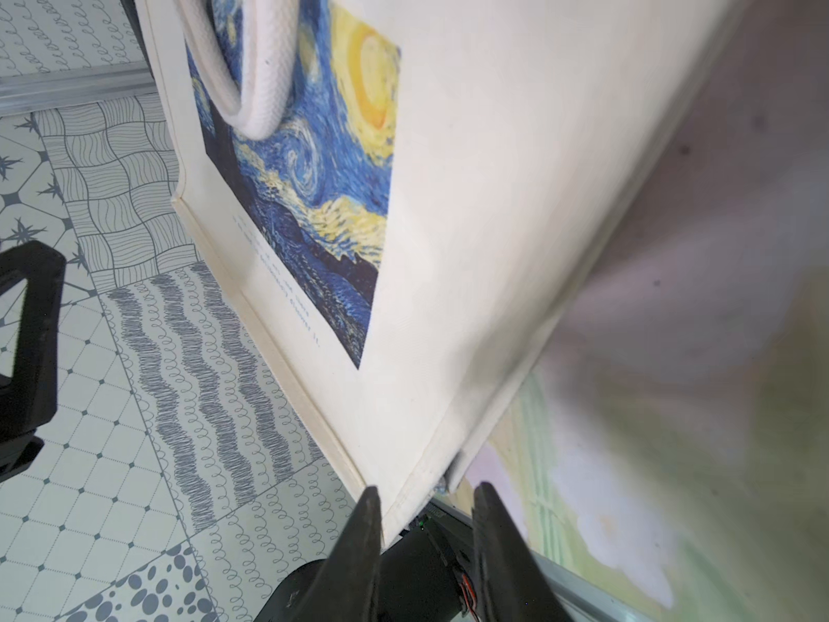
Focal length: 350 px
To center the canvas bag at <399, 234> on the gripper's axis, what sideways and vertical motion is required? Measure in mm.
left: 9 millimetres and up: 57 millimetres
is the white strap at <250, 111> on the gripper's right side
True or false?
false
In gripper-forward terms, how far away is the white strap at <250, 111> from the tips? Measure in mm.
~95 millimetres
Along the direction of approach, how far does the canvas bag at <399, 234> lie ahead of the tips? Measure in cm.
~4.5 centimetres
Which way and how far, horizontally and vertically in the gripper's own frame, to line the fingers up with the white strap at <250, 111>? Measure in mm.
left: 72 millimetres and up: 90 millimetres
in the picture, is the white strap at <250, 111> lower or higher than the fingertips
higher
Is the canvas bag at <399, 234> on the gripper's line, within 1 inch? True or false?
false
